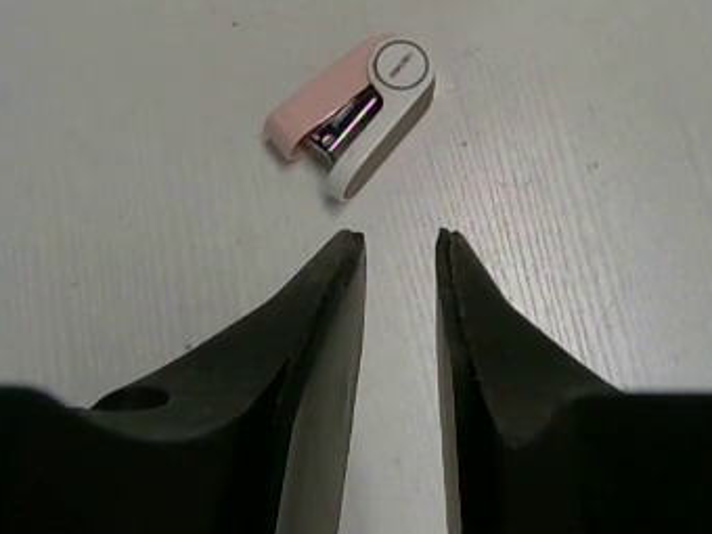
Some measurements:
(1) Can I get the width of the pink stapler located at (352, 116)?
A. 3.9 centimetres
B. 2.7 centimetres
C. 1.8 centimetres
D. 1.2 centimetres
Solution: A
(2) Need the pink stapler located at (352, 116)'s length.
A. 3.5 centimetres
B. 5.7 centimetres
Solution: B
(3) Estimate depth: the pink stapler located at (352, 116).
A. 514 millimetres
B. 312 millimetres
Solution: B
